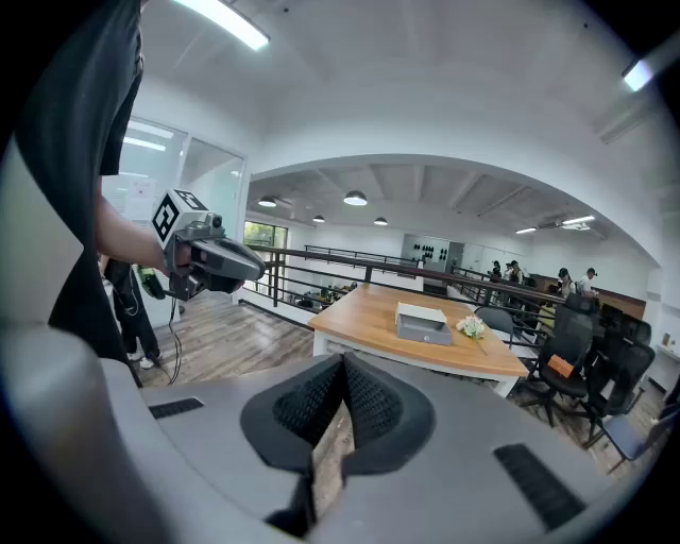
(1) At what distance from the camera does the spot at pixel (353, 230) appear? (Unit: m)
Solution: about 8.111 metres
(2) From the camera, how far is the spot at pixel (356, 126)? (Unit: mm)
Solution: about 1641 millimetres
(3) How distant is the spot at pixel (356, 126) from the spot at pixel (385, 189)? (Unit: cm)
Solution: about 512.5 centimetres
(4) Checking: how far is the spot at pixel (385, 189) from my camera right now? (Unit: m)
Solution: about 6.228 metres
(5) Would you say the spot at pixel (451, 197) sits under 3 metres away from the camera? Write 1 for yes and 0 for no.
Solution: 0
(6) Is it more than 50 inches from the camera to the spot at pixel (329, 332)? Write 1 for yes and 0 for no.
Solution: 0
